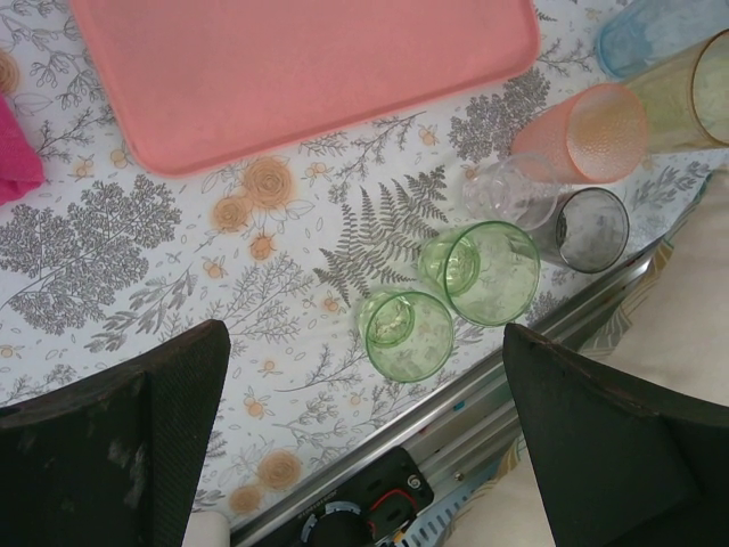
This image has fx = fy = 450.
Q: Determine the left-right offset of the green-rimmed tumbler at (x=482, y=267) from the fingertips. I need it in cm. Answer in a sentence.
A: Laterally, the green-rimmed tumbler at (x=482, y=267) lies away from the gripper tips by 10.3 centimeters to the right.
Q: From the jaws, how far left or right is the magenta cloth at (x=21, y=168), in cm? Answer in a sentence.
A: Taken left-right from the claw, the magenta cloth at (x=21, y=168) is located 25.3 centimeters to the left.
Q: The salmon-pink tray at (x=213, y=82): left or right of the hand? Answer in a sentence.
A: Compared with the jaws, the salmon-pink tray at (x=213, y=82) is off to the left.
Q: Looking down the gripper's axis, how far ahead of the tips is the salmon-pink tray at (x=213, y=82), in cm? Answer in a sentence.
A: The forward offset of the salmon-pink tray at (x=213, y=82) from the gripper's fingertips along the tool axis is 27.5 centimeters.
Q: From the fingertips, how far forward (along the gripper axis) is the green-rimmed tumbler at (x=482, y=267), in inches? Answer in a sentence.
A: The fingertips would come level with the green-rimmed tumbler at (x=482, y=267) after a forward move of 6.9 inches.
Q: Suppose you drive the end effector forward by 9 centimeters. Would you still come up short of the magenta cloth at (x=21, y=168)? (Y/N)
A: Y
